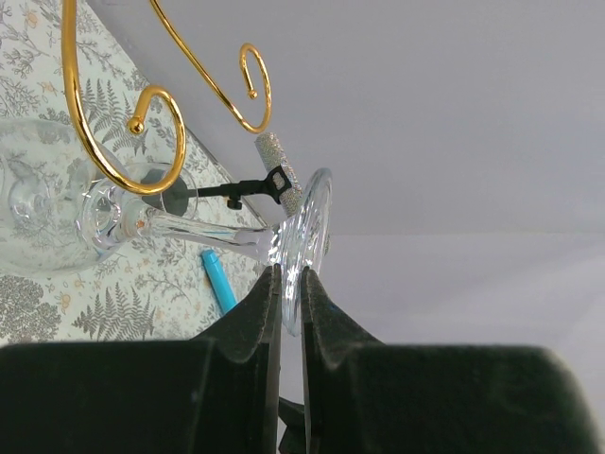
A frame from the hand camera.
Depth-wise, of the spot at (x=531, y=422) and the spot at (x=400, y=196), the nearer is the spot at (x=531, y=422).
Depth-wise, of the spot at (x=313, y=125) and the spot at (x=556, y=294), the nearer is the spot at (x=313, y=125).
Depth-wise, of the spot at (x=209, y=321) and the spot at (x=367, y=101), the nearer is the spot at (x=367, y=101).
The estimated depth of the spot at (x=351, y=129) from the camera is 0.709 meters.
The direct distance between the spot at (x=367, y=101) and the spot at (x=313, y=125) works out to 0.118 meters.
